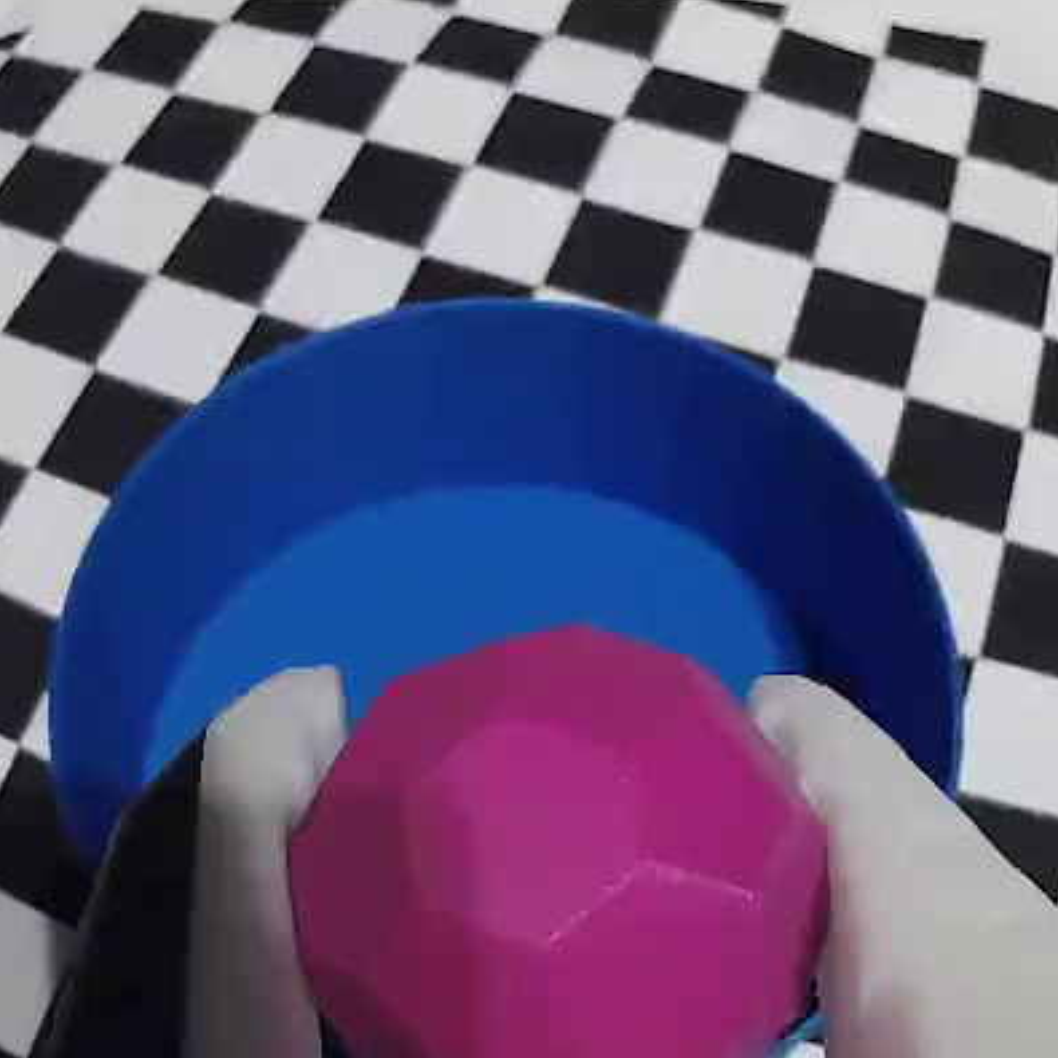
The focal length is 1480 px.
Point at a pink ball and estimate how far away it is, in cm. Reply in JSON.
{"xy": [555, 858], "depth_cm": 8.3}
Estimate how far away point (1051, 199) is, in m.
0.25
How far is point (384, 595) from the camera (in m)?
0.20
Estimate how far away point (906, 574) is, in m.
0.17
